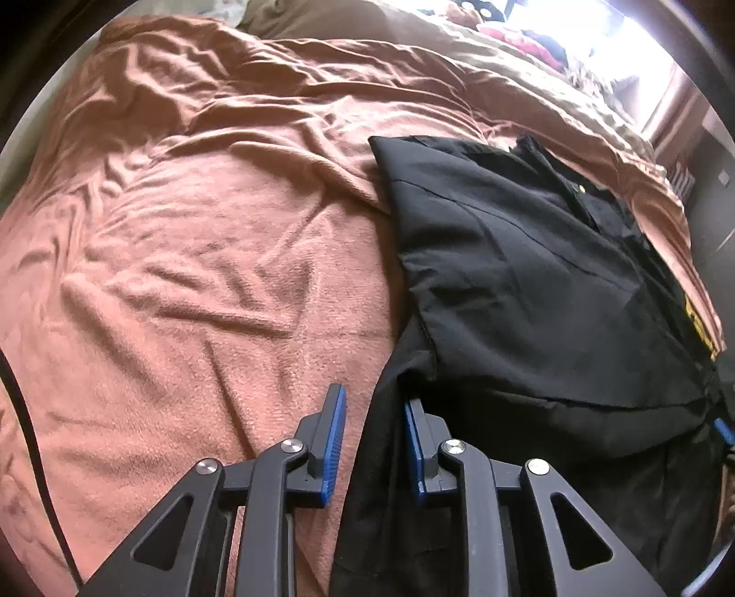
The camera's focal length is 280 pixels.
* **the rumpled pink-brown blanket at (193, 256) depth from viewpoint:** 147 millimetres.
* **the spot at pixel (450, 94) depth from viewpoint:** 353 millimetres.
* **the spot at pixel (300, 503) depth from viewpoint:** 65 millimetres.
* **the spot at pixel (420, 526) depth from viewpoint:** 84 millimetres.
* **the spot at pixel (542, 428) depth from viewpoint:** 102 millimetres.
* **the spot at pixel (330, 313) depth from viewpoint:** 143 millimetres.
